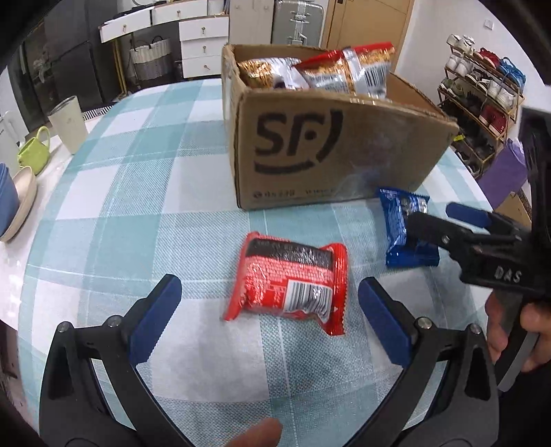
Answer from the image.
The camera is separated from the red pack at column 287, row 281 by 6 in.
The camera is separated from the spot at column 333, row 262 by 6 in.
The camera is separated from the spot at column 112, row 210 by 8 in.
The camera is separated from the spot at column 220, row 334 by 6 in.
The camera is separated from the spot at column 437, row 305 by 6 in.
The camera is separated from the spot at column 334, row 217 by 9 in.
